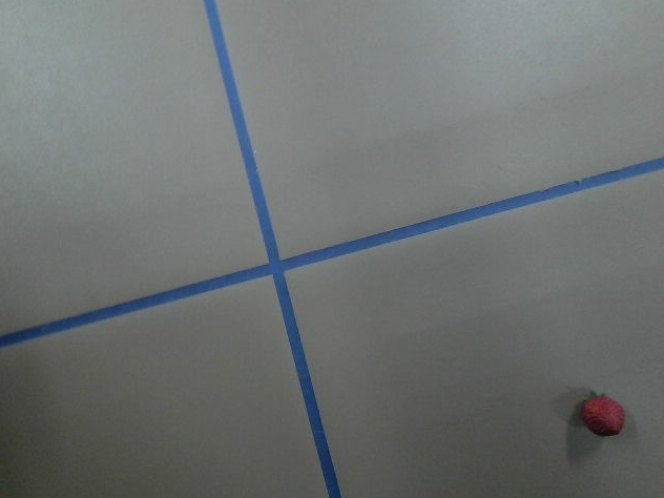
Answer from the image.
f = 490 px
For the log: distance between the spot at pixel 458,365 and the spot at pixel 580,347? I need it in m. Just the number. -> 0.102
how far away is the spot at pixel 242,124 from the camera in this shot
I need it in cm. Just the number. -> 42.2
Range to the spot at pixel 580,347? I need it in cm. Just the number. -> 40.1
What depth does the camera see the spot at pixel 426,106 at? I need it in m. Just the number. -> 0.421
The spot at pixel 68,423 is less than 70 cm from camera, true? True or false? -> true
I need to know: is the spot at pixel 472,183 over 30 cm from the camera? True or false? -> true
